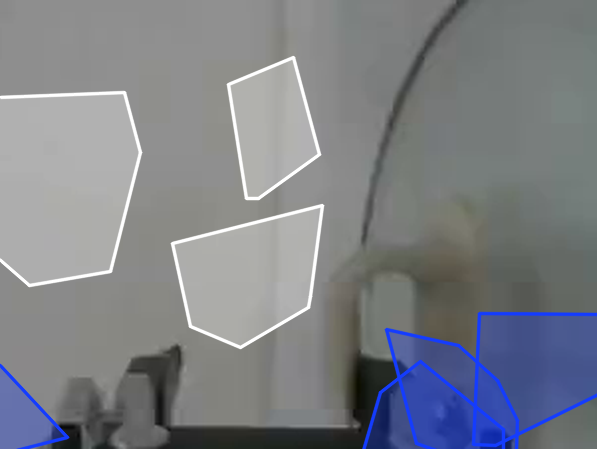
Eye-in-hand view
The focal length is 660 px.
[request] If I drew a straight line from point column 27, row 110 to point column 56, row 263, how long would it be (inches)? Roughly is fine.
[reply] Roughly 5 in
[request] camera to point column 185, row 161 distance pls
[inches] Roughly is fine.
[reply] Roughly 22 in
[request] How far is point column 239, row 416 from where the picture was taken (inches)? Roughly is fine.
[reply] Roughly 23 in
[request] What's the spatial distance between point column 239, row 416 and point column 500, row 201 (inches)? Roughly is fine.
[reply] Roughly 16 in
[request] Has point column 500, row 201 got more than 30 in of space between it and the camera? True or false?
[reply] False
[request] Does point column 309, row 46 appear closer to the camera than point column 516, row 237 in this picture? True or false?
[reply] False
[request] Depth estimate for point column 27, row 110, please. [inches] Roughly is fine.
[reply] Roughly 21 in
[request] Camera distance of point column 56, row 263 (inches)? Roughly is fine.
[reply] Roughly 21 in
